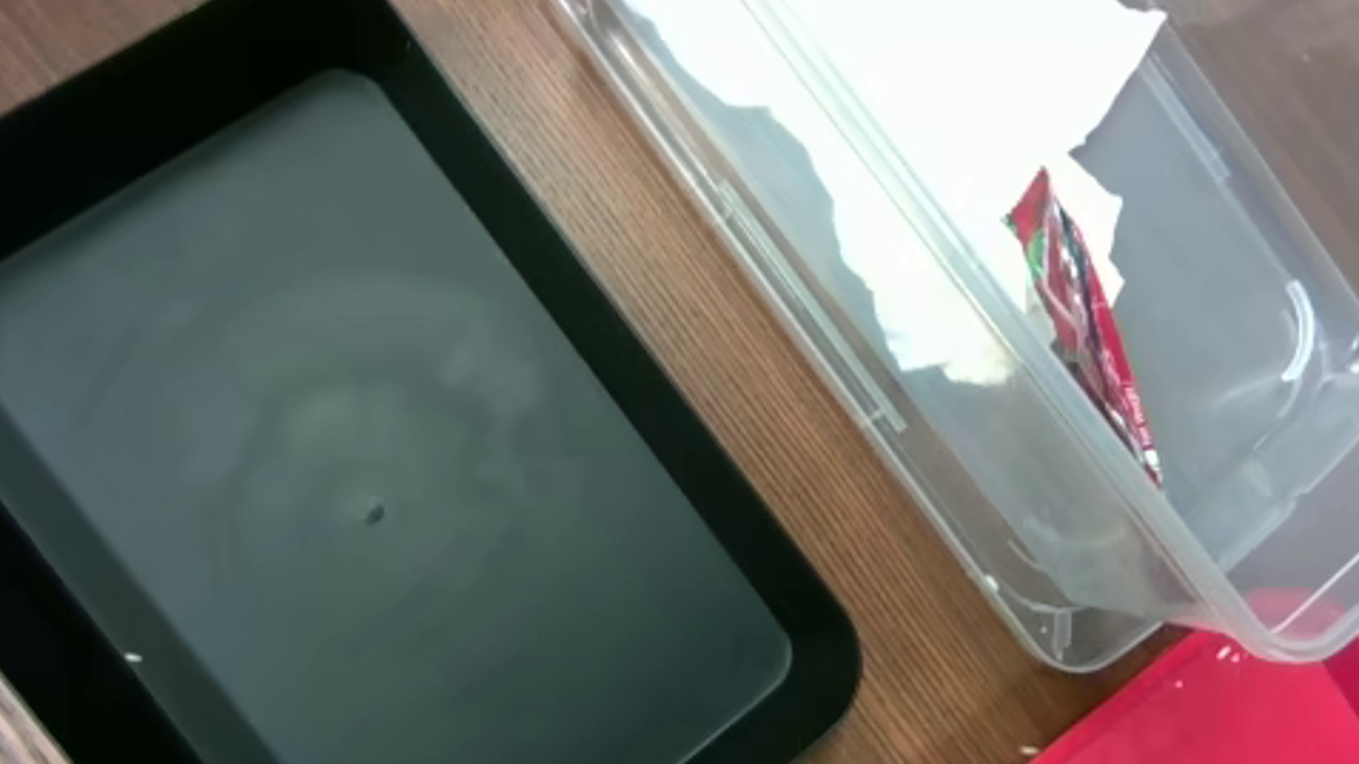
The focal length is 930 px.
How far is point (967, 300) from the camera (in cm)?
23.2
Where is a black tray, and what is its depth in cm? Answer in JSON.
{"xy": [317, 503], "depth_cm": 28.8}
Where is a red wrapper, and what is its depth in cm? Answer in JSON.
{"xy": [1089, 340], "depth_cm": 27.2}
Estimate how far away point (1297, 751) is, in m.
0.341
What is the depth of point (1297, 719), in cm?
34.2
